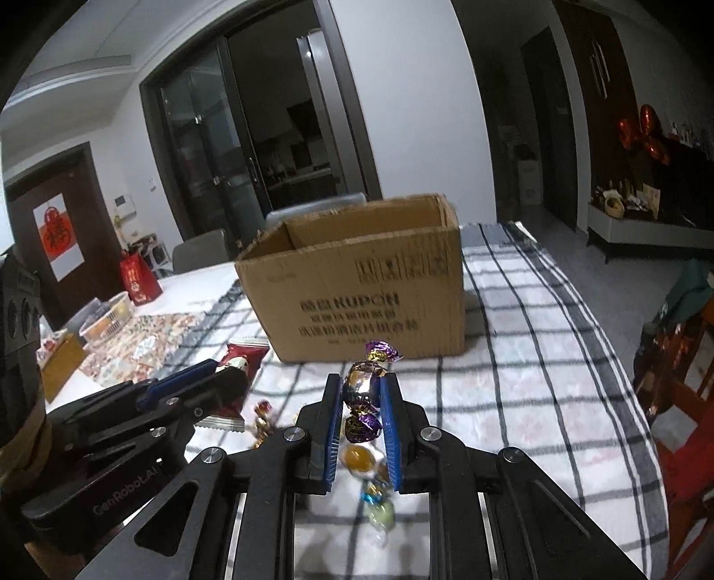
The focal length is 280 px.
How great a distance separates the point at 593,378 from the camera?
0.680ft

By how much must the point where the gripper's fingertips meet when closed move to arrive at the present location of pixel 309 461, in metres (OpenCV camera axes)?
(-0.016, 0.008, -0.059)

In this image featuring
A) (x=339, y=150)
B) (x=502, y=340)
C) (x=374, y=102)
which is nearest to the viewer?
(x=502, y=340)

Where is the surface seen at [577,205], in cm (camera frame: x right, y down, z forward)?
(206.5, -98.0, 189.6)

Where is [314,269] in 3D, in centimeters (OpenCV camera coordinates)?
(-4.4, -3.6, 25.6)

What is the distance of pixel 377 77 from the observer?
3.237 ft

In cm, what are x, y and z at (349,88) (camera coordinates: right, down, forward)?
(-5.9, -108.5, 104.7)

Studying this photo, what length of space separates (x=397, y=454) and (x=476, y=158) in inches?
56.23

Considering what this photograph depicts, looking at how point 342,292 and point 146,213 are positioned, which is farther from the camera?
point 146,213

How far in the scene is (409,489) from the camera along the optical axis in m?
0.07

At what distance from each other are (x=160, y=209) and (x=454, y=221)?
2.32m

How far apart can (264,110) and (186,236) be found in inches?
93.80

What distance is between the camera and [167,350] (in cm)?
46.6

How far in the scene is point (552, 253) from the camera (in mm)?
1791

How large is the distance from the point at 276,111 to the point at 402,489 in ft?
13.33

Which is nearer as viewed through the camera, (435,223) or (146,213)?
(435,223)

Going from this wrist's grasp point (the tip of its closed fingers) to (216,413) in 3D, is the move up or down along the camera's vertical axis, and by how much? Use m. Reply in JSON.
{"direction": "down", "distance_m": 0.026}

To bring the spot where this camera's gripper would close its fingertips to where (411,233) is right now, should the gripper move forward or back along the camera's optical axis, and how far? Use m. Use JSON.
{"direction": "forward", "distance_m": 0.092}

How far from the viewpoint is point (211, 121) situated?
52.04 inches

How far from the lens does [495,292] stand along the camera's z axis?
1.236 ft

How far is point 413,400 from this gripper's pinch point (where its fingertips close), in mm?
155

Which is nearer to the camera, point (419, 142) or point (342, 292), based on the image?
point (342, 292)

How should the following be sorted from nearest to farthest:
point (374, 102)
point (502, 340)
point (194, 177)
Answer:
point (502, 340) < point (374, 102) < point (194, 177)

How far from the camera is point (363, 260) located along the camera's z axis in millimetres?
242

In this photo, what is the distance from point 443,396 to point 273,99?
4.02m

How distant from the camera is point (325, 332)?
0.995ft

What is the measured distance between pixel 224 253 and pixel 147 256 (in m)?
1.51
